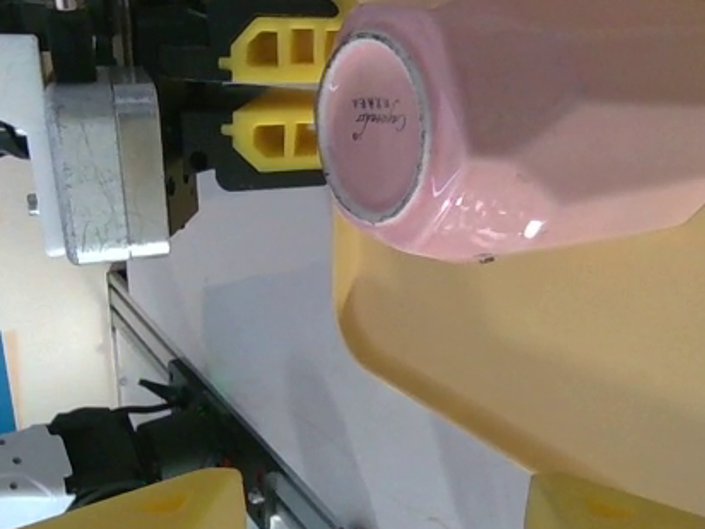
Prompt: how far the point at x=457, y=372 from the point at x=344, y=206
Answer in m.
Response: ~0.166 m

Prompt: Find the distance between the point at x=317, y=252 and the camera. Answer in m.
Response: ~0.416 m

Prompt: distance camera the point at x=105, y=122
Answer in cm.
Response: ~16.0 cm

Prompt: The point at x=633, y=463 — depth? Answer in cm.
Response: ~24.8 cm

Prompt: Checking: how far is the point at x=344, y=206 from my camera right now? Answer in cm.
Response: ~18.1 cm

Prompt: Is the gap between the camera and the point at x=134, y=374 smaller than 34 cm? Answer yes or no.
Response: no

